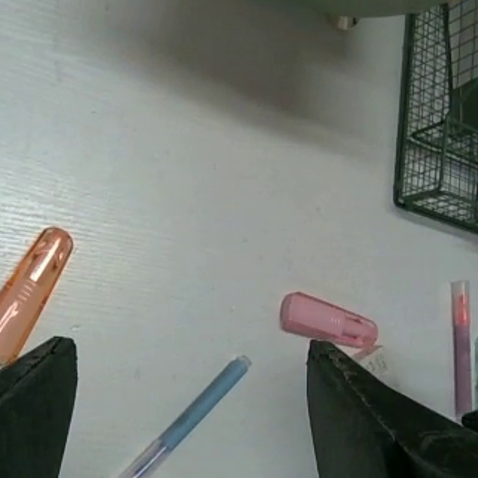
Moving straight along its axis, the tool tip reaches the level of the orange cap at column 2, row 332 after 10.3 centimetres.
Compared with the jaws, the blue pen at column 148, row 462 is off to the left.
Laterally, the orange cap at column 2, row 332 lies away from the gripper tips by 11.2 centimetres left.
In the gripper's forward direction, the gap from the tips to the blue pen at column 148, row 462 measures 6.4 centimetres.
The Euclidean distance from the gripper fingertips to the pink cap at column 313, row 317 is 28.7 centimetres.
